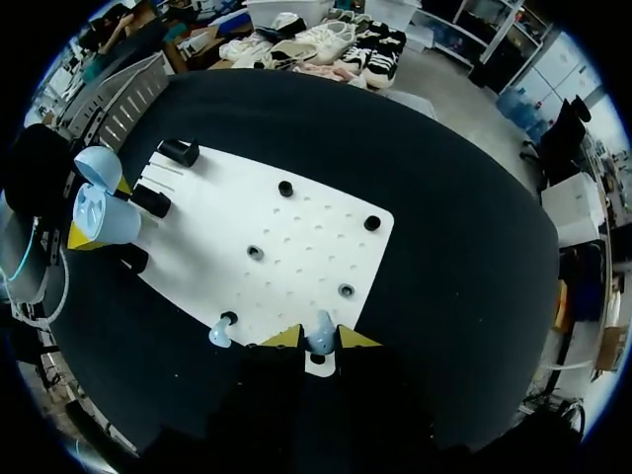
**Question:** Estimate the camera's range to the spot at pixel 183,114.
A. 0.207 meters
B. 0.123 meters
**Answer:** A. 0.207 meters

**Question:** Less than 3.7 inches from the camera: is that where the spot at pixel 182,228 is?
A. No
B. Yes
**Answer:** A. No

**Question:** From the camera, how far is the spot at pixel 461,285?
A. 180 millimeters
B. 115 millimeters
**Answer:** A. 180 millimeters

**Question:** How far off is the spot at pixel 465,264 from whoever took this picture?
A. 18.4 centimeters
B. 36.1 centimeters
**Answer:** A. 18.4 centimeters

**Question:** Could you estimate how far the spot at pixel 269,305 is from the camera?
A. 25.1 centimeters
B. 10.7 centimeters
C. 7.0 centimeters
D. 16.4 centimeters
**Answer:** D. 16.4 centimeters

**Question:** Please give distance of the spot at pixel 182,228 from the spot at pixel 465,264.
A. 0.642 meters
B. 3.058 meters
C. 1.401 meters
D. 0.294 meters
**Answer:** D. 0.294 meters

